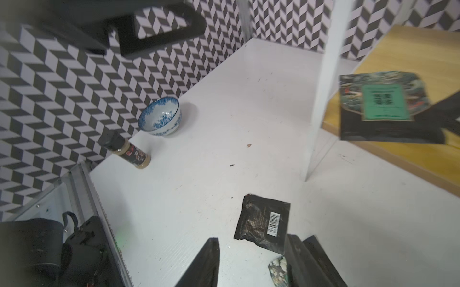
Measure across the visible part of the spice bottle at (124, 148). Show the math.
True size ~ 3.6 cm
Edge pixels: (120, 156), (129, 141)
Apparent size = sqrt((129 - 120)**2 + (156 - 141)**2) = 17 px
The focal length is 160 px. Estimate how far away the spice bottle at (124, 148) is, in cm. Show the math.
Depth = focal length * true size / apparent size = 160 * 3.6 / 17 = 33.9 cm
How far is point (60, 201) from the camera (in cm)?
40.2
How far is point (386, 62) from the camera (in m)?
0.178
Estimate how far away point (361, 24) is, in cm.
38.3
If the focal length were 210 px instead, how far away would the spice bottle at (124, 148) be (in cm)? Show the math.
Depth = focal length * true size / apparent size = 210 * 3.6 / 17 = 44.5 cm
